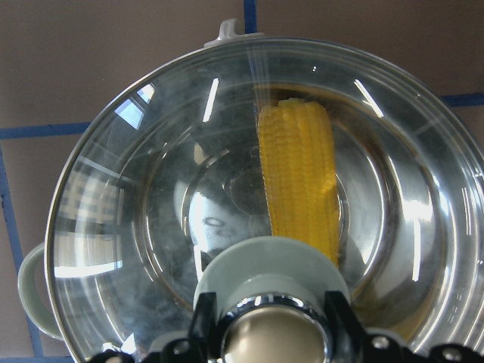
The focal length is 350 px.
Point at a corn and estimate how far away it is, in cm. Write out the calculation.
Location: (296, 147)
Edges: (264, 186), (335, 180)
Apparent size = sqrt((335 - 264)**2 + (186 - 180)**2) = 71 px
Physical size ~ 4.7 cm
Distance from the camera = focal length * physical size / apparent size = 350 * 4.7 / 71 = 23.2 cm
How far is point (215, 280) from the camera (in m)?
0.157
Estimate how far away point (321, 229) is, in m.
0.231
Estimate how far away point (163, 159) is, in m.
0.256
